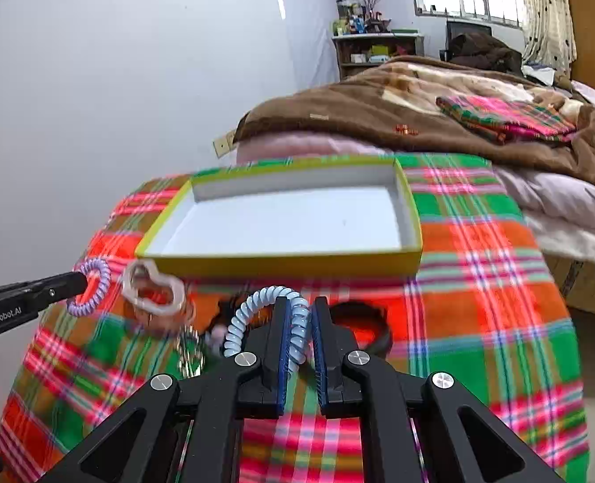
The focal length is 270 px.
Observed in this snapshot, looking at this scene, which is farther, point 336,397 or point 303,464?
point 303,464

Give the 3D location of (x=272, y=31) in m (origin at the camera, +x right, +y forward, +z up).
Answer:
(-0.151, 1.292, 1.276)

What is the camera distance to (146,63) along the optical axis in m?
0.786

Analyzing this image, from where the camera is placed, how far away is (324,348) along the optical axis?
0.080 metres

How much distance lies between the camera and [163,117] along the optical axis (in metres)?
0.955

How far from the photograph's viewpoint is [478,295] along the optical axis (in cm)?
18.0

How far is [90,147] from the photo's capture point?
0.729 m

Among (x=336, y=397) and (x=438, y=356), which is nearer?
(x=336, y=397)

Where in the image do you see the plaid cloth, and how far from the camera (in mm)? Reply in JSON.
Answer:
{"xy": [477, 294], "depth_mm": 181}

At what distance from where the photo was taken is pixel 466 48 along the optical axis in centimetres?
140.1

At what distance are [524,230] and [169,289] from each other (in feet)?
1.168

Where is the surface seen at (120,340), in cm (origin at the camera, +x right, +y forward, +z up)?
(-17.2, 21.2, -9.7)

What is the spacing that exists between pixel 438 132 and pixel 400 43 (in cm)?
194.9

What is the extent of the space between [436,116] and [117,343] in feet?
2.435

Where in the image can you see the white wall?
(79, 95)

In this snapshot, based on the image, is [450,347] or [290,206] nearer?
[450,347]

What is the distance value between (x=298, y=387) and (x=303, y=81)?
1.934m

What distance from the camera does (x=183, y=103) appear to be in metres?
1.014

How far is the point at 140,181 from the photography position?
95.2cm
